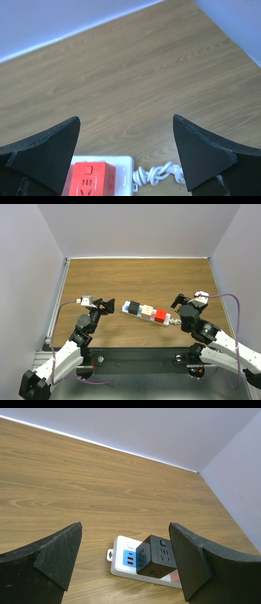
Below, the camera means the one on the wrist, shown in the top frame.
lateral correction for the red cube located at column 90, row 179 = left
